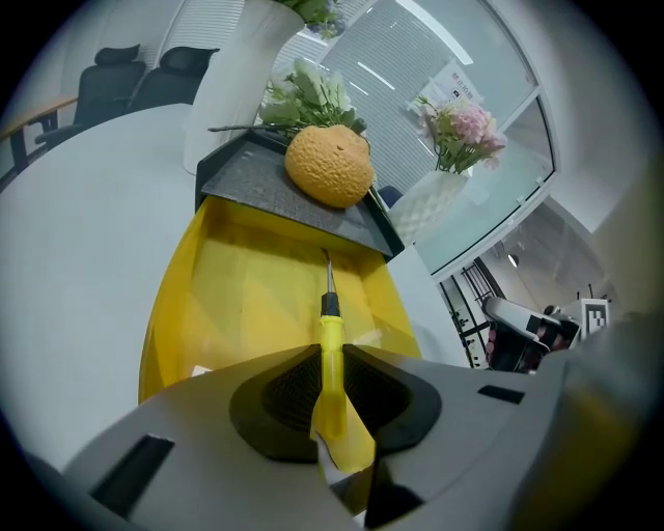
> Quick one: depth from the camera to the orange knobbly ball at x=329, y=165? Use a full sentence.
Measured from the camera, the orange knobbly ball at x=329, y=165 is 11.8cm away.
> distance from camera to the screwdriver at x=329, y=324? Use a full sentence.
Relative to the camera, the screwdriver at x=329, y=324 sits at a depth of 11.1cm.
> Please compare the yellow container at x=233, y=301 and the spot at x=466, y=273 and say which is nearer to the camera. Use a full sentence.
The yellow container at x=233, y=301 and the spot at x=466, y=273 differ in depth, and the closer of them is the yellow container at x=233, y=301.
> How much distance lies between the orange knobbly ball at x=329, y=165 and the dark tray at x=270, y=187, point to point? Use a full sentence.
The real-world distance between the orange knobbly ball at x=329, y=165 and the dark tray at x=270, y=187 is approximately 5.4cm.
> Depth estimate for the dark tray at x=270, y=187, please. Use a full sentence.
Measured from the camera, the dark tray at x=270, y=187 is 12.4cm away.
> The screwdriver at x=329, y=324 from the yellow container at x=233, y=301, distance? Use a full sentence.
The segment joining the screwdriver at x=329, y=324 and the yellow container at x=233, y=301 has a length of 7.6cm.
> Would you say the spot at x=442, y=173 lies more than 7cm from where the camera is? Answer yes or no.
yes
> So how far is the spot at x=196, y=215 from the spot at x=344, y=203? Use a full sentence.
A string stretched from the spot at x=196, y=215 to the spot at x=344, y=203 would measure 12.9cm.
